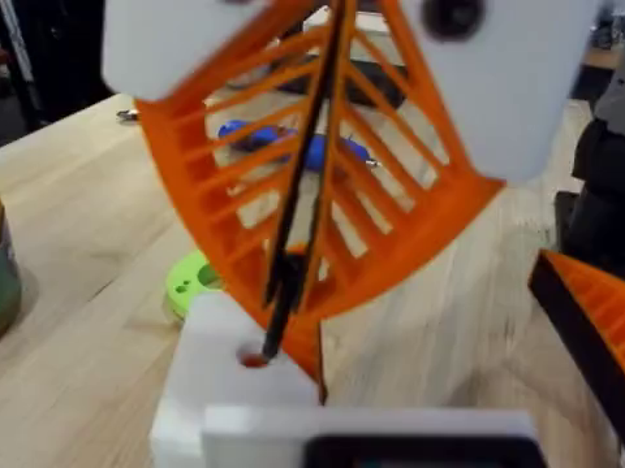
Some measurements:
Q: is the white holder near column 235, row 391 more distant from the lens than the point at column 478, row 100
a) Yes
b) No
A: a
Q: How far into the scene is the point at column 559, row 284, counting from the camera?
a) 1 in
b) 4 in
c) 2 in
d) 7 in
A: d
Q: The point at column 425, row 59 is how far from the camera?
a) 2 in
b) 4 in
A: b
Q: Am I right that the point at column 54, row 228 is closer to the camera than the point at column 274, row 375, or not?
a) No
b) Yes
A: a
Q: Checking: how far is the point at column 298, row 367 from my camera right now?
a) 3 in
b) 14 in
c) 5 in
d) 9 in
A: c
